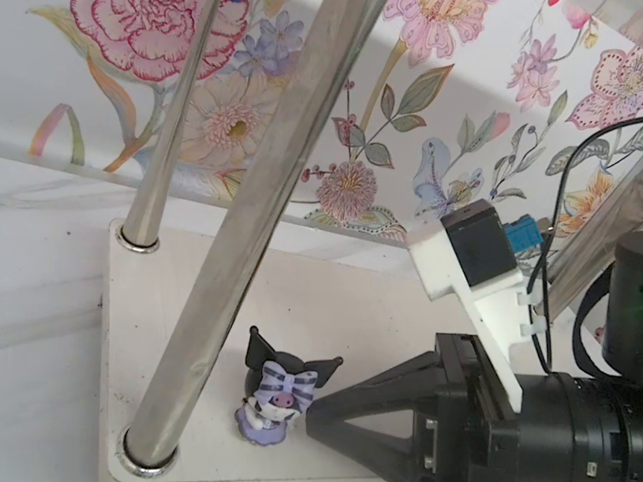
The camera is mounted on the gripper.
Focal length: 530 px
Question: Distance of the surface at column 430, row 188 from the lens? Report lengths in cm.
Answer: Maybe 76.8 cm.

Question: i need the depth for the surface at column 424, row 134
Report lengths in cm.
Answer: 70.8 cm, roughly.

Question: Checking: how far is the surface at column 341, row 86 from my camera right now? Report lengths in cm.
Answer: I'd estimate 17.0 cm.

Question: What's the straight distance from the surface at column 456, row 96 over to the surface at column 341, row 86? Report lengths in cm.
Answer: That's roughly 55.8 cm.

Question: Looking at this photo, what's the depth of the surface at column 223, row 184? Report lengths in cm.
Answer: Around 64.4 cm.

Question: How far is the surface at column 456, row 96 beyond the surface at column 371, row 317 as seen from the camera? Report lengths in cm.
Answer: I'd say 22.8 cm.

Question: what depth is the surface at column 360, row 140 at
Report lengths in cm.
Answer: The surface at column 360, row 140 sits about 68.0 cm away.

